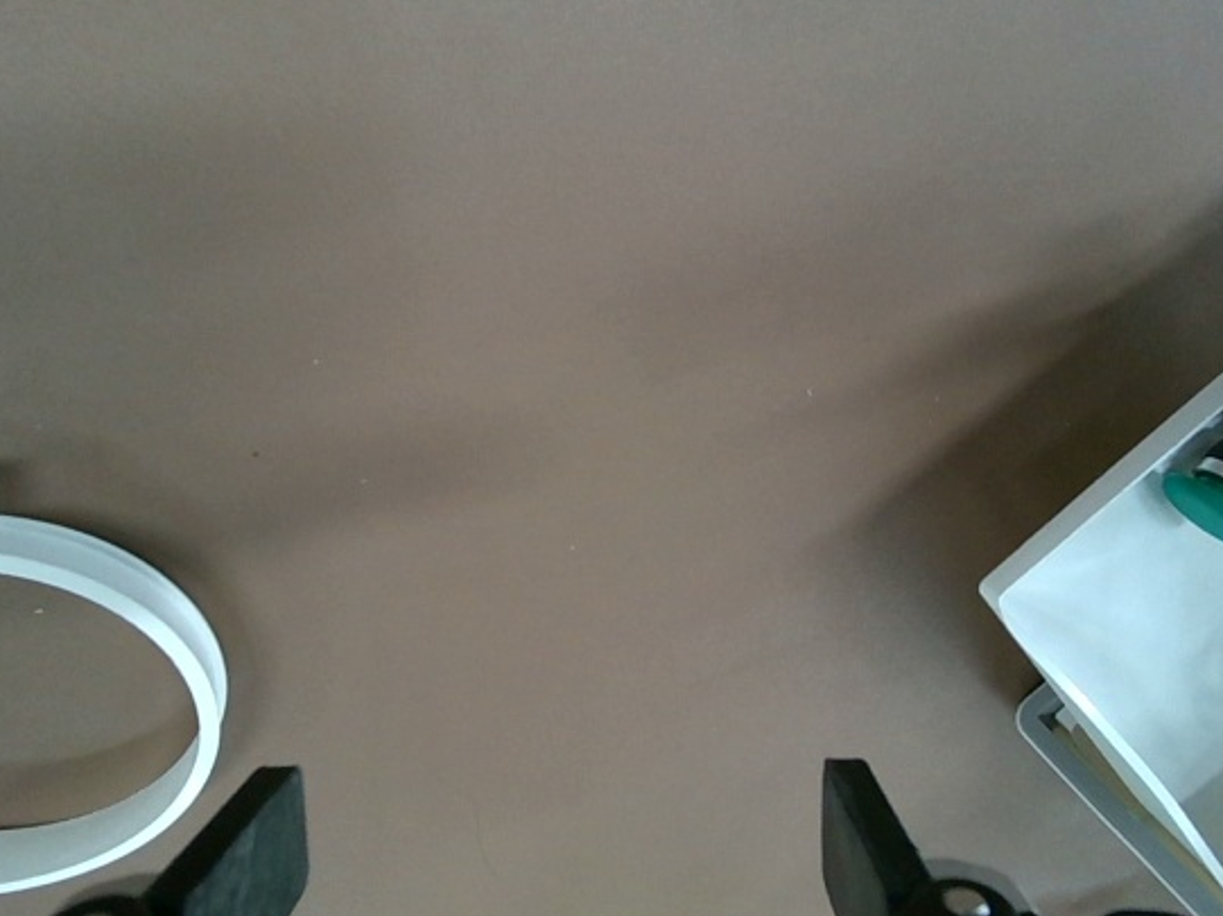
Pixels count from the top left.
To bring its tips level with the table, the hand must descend 18.8cm.
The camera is 30.5cm above the table.
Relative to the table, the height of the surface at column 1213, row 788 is 9.0cm.
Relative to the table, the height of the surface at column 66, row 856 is 1.6cm.
